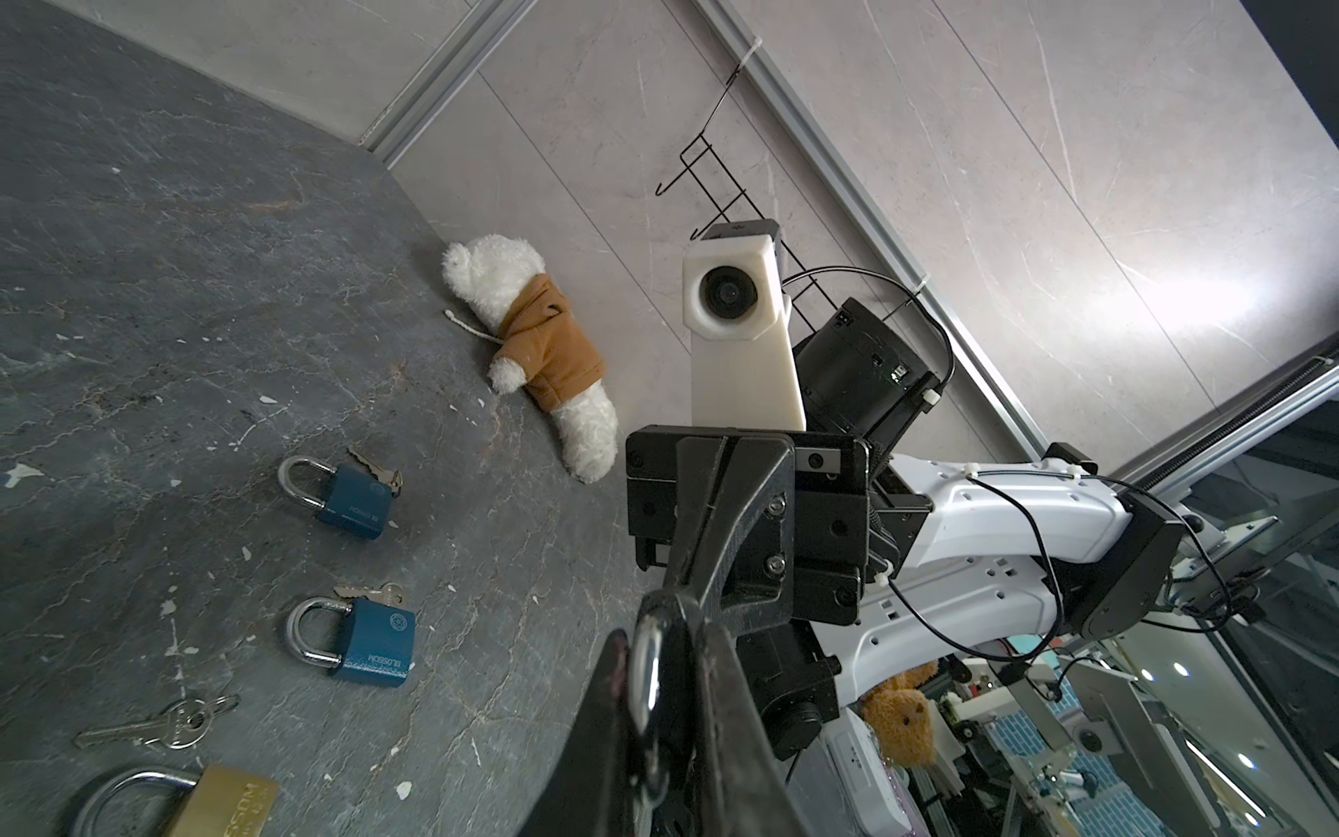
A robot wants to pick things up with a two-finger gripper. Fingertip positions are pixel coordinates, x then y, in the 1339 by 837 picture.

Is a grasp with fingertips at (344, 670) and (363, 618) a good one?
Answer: No

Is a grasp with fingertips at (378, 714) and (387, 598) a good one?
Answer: Yes

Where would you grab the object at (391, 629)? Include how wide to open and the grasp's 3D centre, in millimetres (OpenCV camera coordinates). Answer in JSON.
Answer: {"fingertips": [[330, 704], [362, 587]], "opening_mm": 60, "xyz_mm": [-168, 120, 245]}

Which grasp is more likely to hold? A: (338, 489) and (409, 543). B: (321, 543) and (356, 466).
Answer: B

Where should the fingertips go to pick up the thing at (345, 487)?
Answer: [[323, 557], [349, 453]]

